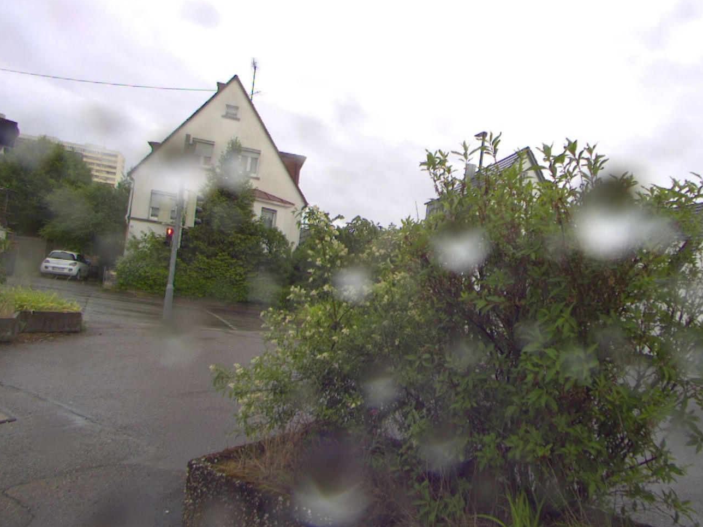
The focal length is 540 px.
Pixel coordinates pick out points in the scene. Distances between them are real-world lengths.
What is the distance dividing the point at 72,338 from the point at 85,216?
79.4ft

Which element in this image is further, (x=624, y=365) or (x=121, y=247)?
(x=121, y=247)

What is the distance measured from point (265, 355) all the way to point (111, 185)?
88.5 ft

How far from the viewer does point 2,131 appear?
19.5 feet

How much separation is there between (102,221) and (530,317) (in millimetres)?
32061

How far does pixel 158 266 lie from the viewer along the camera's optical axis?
24659 mm

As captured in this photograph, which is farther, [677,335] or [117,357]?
[117,357]

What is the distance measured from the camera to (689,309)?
233 cm

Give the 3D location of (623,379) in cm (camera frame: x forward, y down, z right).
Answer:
(198, 43, 105)

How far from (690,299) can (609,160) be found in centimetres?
78

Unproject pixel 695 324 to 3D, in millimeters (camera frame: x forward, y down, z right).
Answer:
(2300, 264, 1562)

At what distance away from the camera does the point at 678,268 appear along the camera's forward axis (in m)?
1.97

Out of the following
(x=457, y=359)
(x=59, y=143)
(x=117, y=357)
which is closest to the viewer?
(x=457, y=359)

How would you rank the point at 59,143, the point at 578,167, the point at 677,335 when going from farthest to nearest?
the point at 59,143 > the point at 677,335 > the point at 578,167

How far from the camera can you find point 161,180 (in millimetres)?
27635

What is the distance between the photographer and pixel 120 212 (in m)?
31.2

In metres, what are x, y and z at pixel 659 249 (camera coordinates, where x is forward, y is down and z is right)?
(1.77, -0.05, 1.06)

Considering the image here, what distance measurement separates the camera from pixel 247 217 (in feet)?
85.1

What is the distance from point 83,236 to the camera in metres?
30.4

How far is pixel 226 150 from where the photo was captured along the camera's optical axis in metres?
28.3

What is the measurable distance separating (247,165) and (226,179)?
4.21ft

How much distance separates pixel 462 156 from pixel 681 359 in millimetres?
1299
